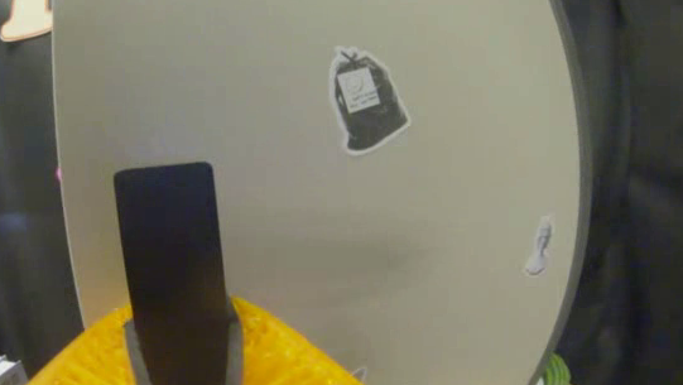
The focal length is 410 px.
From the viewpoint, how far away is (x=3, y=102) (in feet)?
2.190

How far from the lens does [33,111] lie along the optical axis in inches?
27.23

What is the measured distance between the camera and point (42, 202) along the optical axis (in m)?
0.698

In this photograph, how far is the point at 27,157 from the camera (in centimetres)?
68.8

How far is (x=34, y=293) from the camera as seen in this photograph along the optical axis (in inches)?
26.77

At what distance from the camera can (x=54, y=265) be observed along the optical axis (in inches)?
27.59

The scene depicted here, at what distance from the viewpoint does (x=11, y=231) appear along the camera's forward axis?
670mm

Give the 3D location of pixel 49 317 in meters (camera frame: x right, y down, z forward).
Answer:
(-0.578, 0.339, 0.687)

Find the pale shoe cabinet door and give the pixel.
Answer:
(313,78)

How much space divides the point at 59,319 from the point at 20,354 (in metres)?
0.154

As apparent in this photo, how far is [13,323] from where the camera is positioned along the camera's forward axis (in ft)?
2.145

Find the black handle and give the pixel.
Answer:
(171, 266)

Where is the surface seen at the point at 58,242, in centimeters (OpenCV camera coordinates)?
(-56.5, 14.3, 70.6)
